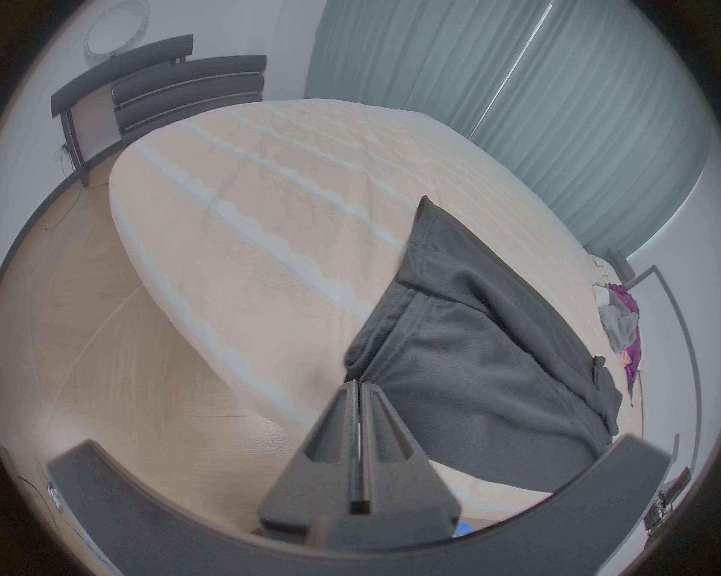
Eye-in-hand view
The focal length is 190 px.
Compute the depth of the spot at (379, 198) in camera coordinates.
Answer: From the viewpoint of this photo, the spot at (379, 198) is 19.9 cm away.
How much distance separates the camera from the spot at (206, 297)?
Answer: The spot at (206, 297) is at a depth of 9.9 cm.
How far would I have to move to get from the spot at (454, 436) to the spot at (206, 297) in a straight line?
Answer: The distance of the spot at (454, 436) from the spot at (206, 297) is about 18.0 cm.
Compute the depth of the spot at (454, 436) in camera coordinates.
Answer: The image puts the spot at (454, 436) at a depth of 10.1 cm.
